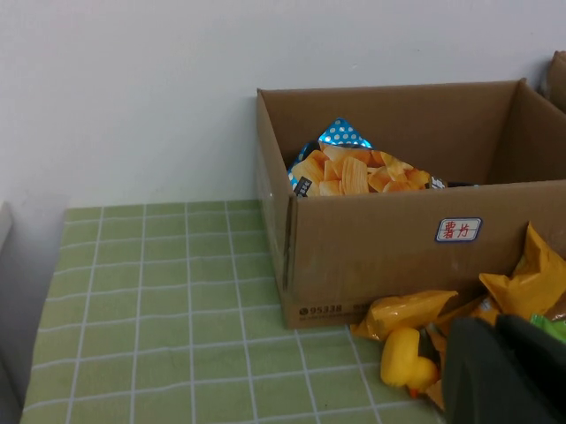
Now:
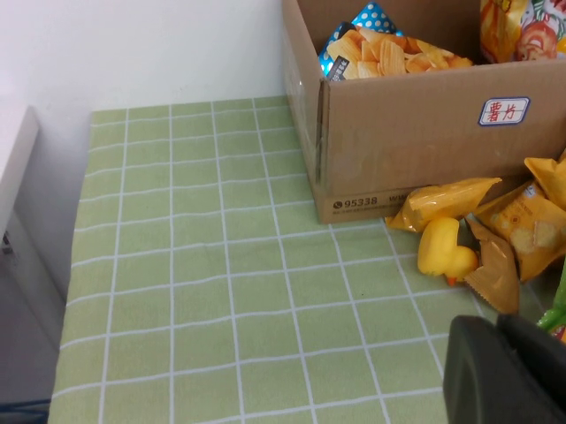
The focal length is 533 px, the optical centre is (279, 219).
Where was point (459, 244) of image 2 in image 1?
[420, 354]
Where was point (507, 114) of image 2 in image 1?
[461, 232]
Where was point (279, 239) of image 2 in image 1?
[244, 345]
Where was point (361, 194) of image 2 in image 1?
[326, 302]
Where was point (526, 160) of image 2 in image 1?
[480, 275]
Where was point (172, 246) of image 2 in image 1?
[135, 350]
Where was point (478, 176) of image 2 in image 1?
[437, 288]
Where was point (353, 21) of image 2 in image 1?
[320, 137]
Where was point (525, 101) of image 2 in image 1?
[478, 221]
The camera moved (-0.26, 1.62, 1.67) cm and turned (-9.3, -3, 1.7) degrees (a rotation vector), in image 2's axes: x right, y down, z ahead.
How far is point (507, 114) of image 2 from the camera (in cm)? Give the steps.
Match in image 1: (461, 232)
Lens distortion: small
Without the rotation = (461, 232) rotated by (9.3, 3, -1.7) degrees = (494, 138)
Parallax in y = 138 - 114 = 24 px
Pixels from centre = 138 - 219 = -81 px
Depth = (focal length × move down - pixels from centre × move ahead) / parallax = (533 × 1.62 - (-81) × 1.67) / 24 = (863.46 - (-135.27)) / 24 = 998.73 / 24 = 41.6 cm
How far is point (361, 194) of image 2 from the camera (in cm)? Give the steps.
Match in image 1: (326, 302)
Lens distortion: small
Without the rotation = (326, 302) rotated by (9.3, 3, -1.7) degrees = (355, 213)
Parallax in y = 213 - 194 = 19 px
Pixels from centre = 213 - 219 = -6 px
Depth = (focal length × move down - pixels from centre × move ahead) / parallax = (533 × 1.62 - (-6) × 1.67) / 19 = (863.46 - (-10.02)) / 19 = 873.48 / 19 = 46.0 cm
